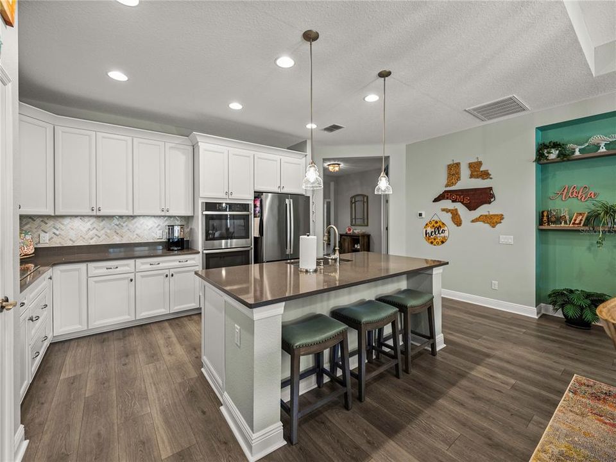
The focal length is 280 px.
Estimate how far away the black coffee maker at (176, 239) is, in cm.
403.5
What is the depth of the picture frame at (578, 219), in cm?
356.6
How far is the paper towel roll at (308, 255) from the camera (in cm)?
239.8
